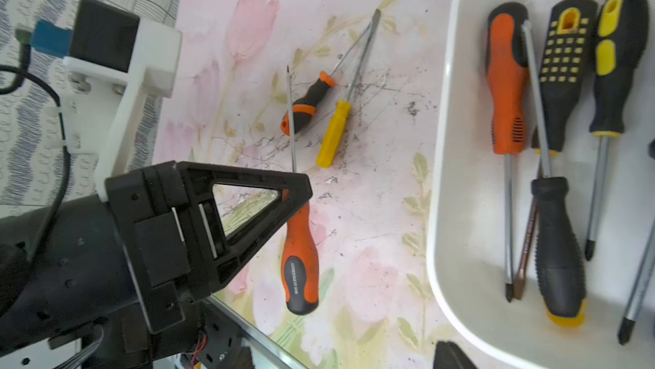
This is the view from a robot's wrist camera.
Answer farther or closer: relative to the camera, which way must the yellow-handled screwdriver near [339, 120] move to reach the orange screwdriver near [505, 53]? closer
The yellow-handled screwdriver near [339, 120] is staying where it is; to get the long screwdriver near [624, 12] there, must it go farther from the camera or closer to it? farther
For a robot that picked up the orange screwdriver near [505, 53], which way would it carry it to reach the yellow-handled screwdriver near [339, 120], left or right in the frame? left
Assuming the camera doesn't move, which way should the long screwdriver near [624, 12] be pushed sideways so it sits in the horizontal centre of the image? left
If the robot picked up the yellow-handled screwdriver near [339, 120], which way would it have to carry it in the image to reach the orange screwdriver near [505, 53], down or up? up
